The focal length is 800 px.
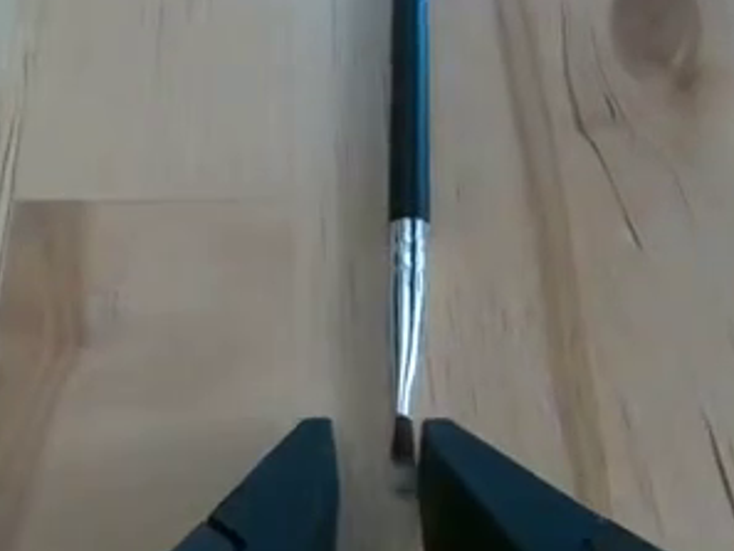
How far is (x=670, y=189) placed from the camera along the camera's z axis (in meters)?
0.121

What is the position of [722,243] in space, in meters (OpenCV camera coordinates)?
(0.051, -0.004, 0.118)

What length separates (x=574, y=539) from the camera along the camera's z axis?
7.2cm

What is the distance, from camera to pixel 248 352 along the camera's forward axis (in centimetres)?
10.2

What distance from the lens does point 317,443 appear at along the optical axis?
94 millimetres

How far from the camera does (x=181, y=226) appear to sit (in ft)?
0.354

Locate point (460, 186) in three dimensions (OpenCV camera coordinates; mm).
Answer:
(13, -13, 116)

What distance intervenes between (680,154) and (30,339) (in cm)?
9.6

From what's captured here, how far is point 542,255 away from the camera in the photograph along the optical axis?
0.114m

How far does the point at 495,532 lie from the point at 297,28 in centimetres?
8.2

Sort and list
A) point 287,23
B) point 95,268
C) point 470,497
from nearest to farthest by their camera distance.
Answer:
point 470,497, point 95,268, point 287,23

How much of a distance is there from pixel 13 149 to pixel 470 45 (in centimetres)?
7.0

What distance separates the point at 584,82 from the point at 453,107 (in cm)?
2.1

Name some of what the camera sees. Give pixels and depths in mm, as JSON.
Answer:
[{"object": "thin dark-handled brush", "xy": [409, 90], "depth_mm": 121}]

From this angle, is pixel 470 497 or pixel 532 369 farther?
pixel 532 369

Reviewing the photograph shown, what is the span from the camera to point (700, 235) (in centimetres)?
11.8

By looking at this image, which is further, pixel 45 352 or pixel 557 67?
pixel 557 67

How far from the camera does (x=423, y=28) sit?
4.97 inches
